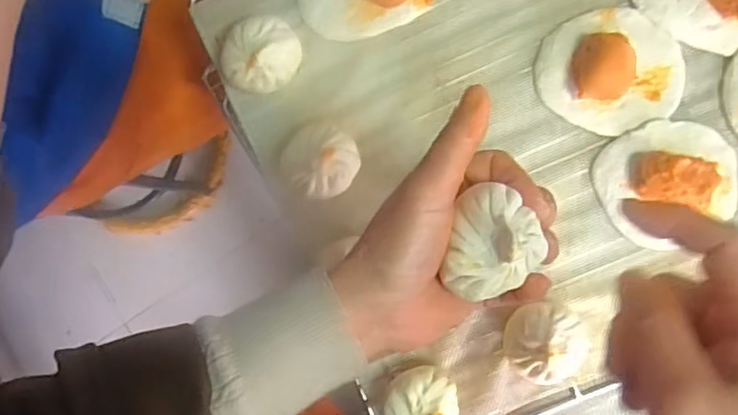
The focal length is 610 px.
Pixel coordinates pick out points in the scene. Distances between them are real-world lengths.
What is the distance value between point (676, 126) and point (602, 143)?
1.95 inches

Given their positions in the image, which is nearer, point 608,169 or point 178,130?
point 608,169

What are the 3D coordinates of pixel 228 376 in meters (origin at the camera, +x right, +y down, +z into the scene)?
(-0.065, 0.078, 0.270)

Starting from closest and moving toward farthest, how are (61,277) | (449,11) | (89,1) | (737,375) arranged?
(737,375) < (449,11) < (89,1) < (61,277)

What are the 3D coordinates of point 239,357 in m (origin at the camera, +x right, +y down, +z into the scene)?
(-0.061, 0.071, 0.275)

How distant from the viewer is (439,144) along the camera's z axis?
289mm

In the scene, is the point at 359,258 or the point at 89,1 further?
the point at 89,1

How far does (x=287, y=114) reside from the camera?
1.491ft

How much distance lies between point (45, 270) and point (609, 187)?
1.08 metres

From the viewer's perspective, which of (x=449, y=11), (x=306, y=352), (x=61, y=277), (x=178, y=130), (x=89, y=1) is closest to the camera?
(x=306, y=352)

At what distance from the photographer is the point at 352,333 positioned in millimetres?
287

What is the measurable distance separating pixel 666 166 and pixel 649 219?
0.17m

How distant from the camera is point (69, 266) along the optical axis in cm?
116.0

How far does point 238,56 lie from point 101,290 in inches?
36.55

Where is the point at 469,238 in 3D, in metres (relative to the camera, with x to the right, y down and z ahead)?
(0.045, 0.015, 0.289)

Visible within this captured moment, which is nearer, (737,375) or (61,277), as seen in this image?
(737,375)

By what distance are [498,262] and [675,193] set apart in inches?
8.17

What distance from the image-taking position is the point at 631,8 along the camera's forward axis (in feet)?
1.48

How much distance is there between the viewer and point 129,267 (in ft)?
3.85

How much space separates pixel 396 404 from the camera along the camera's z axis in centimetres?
42.5

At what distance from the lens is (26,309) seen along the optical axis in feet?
3.75

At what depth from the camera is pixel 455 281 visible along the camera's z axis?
293 mm

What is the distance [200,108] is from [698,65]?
16.43 inches
